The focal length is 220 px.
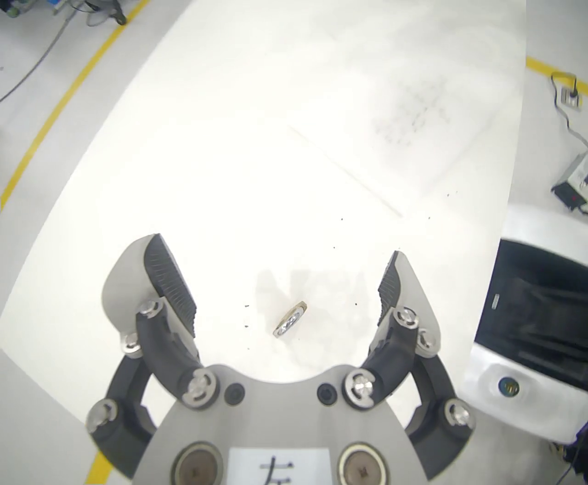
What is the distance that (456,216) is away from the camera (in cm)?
26.6

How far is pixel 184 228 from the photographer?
0.288 m

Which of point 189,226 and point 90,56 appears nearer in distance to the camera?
point 189,226

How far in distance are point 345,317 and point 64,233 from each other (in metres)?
0.408

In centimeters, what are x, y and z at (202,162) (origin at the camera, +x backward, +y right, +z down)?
(-30.6, -11.8, -11.2)

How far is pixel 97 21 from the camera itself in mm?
1465

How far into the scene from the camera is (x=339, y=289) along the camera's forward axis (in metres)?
0.259

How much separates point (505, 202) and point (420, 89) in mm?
192

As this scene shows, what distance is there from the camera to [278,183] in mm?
290

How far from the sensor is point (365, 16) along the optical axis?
1.104ft

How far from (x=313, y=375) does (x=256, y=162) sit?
0.274 metres

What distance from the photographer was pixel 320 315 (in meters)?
0.255

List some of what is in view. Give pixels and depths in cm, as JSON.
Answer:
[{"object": "padlock", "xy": [290, 318], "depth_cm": 23.7}]

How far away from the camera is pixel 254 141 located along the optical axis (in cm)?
30.5

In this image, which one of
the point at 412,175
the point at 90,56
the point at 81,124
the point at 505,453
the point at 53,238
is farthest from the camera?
the point at 90,56

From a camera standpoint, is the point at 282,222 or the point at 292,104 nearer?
the point at 282,222

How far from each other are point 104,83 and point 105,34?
1.685ft

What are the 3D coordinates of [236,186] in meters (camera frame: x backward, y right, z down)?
(-0.294, -0.066, -0.075)
